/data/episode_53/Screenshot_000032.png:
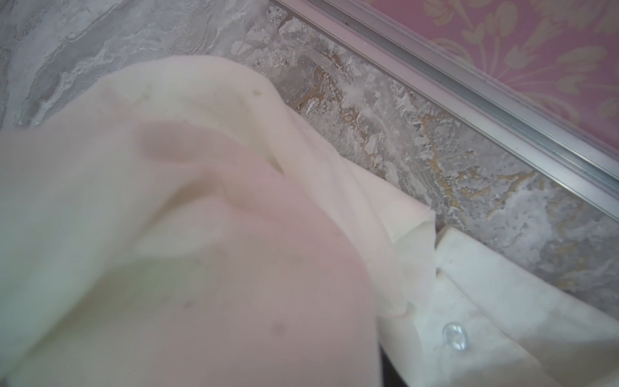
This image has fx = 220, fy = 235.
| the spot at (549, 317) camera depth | 0.108 meters. |
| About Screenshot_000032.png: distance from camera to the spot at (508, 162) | 0.126 meters. |
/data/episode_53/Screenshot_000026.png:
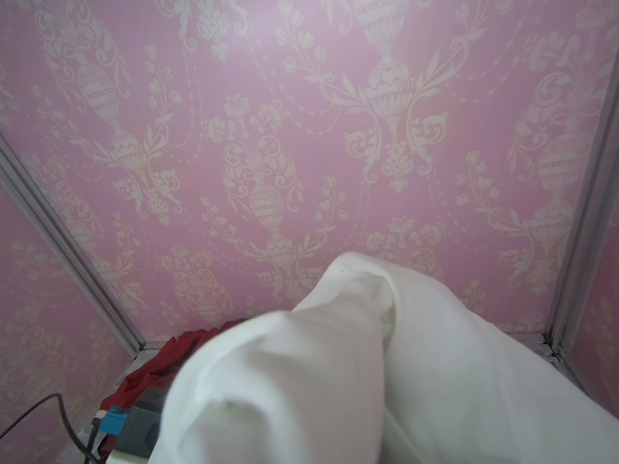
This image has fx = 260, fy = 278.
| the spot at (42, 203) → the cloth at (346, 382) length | 0.926 meters. |
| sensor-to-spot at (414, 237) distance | 0.551 meters. |
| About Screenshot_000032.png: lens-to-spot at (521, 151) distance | 0.126 meters. |
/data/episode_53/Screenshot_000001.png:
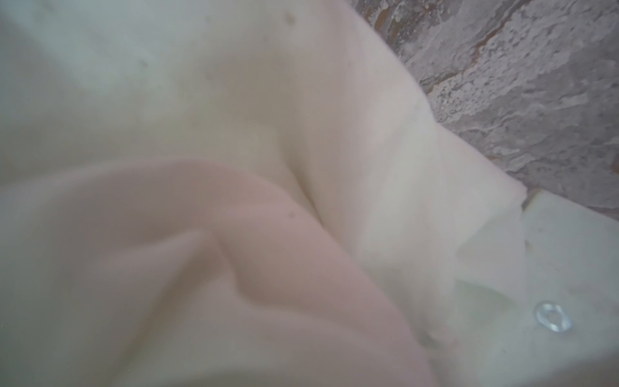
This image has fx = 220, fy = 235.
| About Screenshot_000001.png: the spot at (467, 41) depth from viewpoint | 0.122 meters. |
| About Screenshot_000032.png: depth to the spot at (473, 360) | 0.109 meters. |
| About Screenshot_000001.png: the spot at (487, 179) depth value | 0.107 meters. |
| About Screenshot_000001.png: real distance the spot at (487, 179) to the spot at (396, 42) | 0.089 meters. |
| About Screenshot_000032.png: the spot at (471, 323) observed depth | 0.113 meters. |
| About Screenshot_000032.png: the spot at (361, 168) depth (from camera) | 0.135 meters. |
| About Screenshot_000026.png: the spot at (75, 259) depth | 0.750 meters. |
